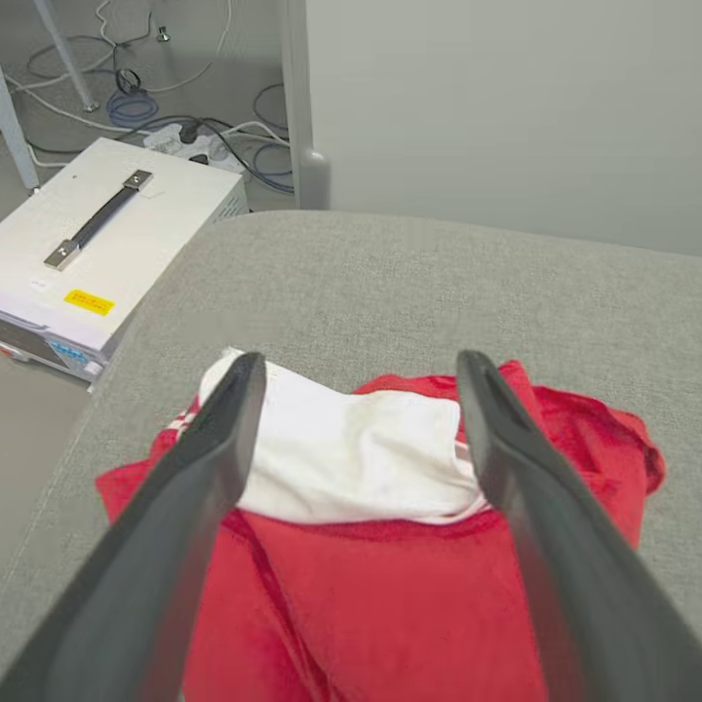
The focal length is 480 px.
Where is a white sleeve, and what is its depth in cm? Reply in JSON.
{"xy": [351, 459], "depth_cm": 18.2}
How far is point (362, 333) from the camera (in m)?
0.304
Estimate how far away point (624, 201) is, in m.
0.558
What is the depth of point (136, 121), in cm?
106.4
